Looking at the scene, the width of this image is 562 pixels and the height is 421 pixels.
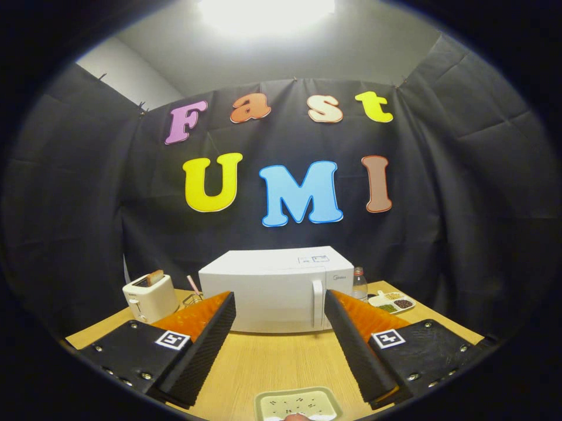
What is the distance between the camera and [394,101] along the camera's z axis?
2.607ft

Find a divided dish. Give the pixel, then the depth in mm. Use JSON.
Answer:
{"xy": [392, 302], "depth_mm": 511}

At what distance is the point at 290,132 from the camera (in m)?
0.853

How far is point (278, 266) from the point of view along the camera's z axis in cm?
47.5

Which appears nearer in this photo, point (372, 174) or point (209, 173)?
point (372, 174)

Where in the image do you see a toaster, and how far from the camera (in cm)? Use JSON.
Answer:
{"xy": [148, 297], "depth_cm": 42.9}

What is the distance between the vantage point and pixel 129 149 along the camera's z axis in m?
0.863

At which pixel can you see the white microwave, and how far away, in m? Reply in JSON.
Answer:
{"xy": [276, 290], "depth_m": 0.420}

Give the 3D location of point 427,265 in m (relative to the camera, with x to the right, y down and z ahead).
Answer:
(0.667, 0.279, 0.647)

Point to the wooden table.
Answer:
(278,362)

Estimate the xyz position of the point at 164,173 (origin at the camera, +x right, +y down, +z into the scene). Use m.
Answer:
(-0.632, -0.235, 0.893)

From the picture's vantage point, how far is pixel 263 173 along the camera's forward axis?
0.846m

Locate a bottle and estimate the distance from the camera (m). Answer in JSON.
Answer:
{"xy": [359, 283], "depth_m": 0.443}

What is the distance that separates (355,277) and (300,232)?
395mm

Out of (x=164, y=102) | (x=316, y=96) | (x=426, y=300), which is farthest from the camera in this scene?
(x=164, y=102)

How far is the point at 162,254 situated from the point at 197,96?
1.131 metres

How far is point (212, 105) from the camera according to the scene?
934mm

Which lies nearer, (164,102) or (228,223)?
(228,223)

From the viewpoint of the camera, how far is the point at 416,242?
69.4 centimetres

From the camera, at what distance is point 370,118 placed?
2.657 feet

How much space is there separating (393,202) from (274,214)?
0.543 meters

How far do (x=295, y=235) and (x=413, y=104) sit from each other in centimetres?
105.6
